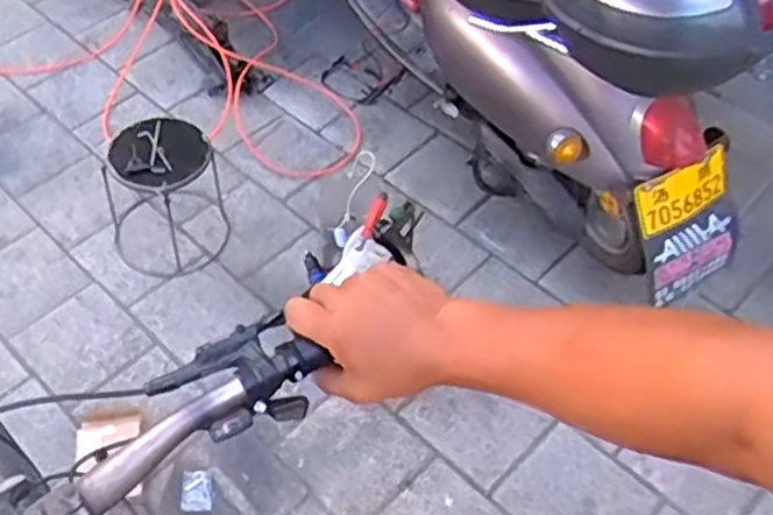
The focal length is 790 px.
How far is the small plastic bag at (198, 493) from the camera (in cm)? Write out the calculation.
Opposite edges: (196, 470), (196, 512)
Actual size ≈ 8.6 cm
Size in the image = 512 - 470 = 42 px
Depth = focal length · actual size / size in the image = 790 · 8.6 / 42 = 161.8 cm
